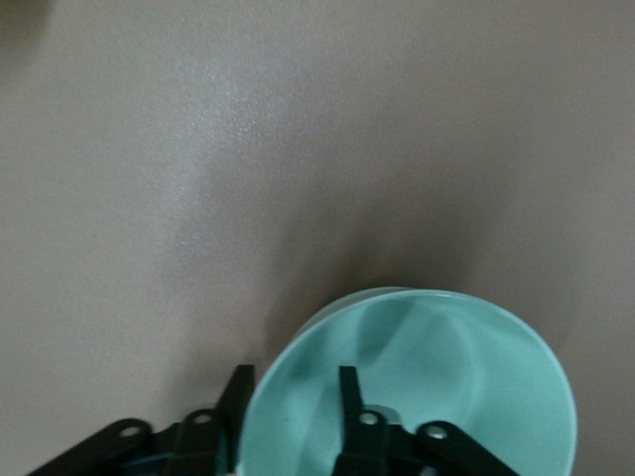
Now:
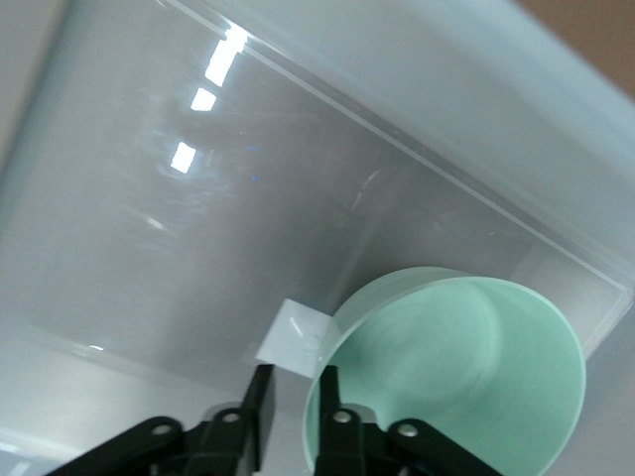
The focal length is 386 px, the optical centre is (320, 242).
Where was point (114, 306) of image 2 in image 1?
out of view
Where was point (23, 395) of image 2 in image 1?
out of view
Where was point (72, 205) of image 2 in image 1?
out of view
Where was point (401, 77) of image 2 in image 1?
out of view
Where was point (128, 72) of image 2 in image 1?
out of view
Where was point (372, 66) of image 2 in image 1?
out of view
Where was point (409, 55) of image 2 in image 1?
out of view
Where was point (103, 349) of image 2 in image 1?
out of view
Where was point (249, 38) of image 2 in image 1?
out of view
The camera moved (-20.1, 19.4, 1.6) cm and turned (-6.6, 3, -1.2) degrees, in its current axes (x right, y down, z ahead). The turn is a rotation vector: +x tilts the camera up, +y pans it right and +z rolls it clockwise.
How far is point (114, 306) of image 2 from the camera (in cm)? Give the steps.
Same point in image 1: out of view, so can't triangulate
Depth ~ 17.2 cm
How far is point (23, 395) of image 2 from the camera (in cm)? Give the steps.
Same point in image 1: out of view, so can't triangulate
Depth ~ 17.8 cm
